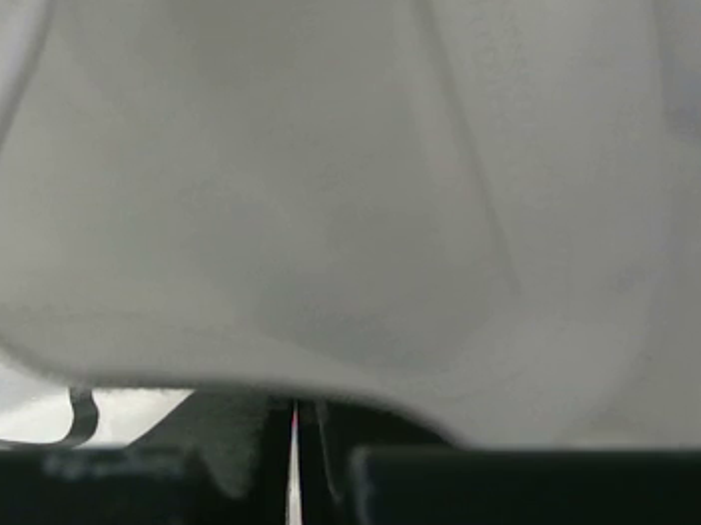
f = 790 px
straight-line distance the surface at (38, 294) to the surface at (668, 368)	10.8 cm
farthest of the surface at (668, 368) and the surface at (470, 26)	the surface at (668, 368)
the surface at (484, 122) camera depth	11.9 cm
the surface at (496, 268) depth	12.8 cm
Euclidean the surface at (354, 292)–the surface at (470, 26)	4.4 cm
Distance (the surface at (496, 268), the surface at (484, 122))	2.4 cm
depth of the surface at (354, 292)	12.3 cm
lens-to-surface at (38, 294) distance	11.4 cm
